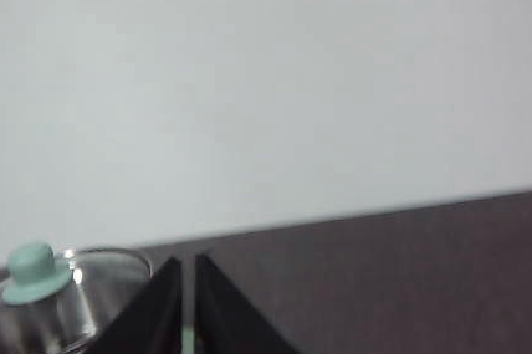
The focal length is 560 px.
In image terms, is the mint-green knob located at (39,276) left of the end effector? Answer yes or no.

Yes

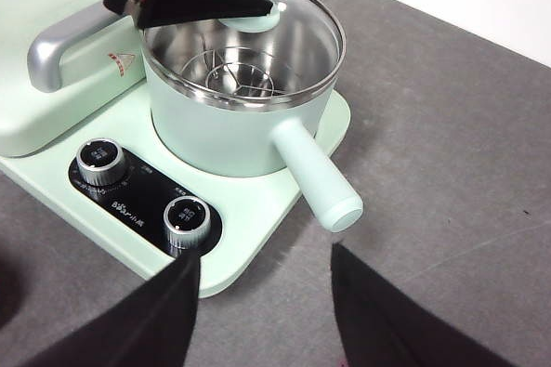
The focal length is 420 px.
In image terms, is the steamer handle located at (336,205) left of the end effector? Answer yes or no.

No

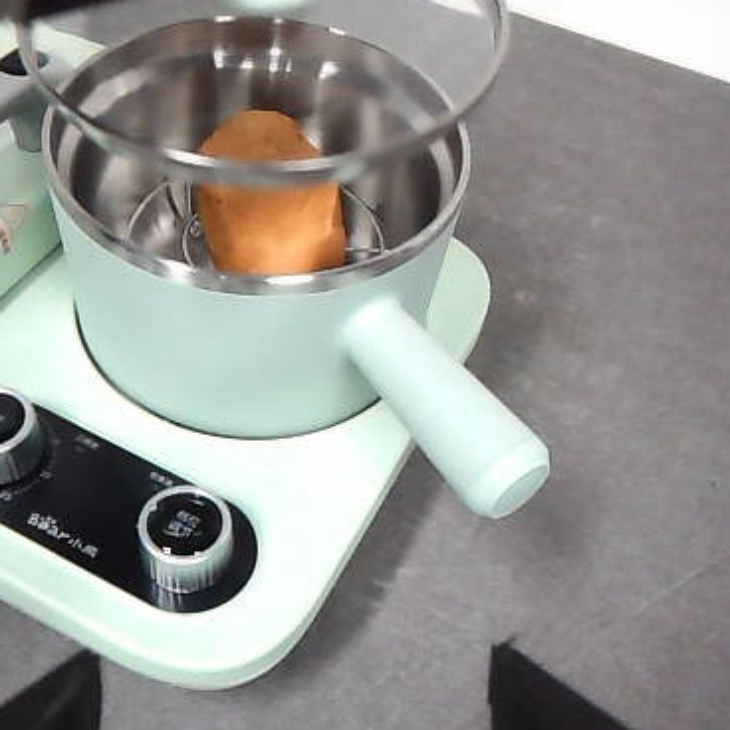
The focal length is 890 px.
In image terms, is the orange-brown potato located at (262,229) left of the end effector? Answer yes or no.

Yes

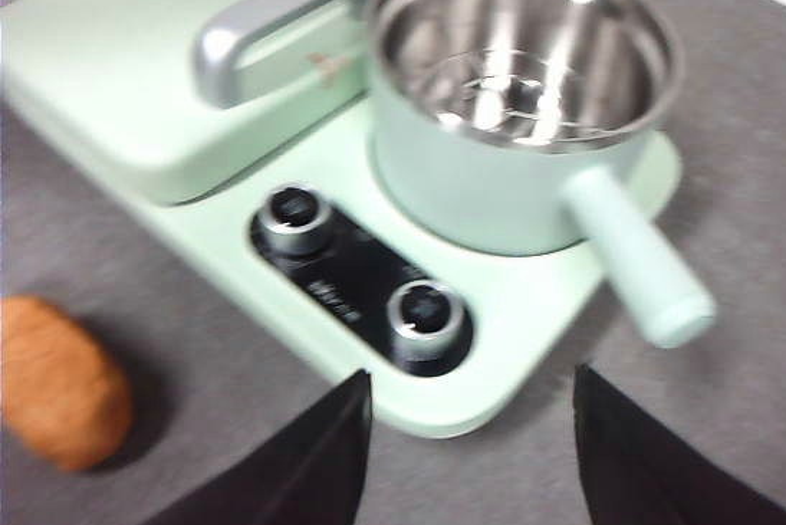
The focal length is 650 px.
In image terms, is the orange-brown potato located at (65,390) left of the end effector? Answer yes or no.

Yes

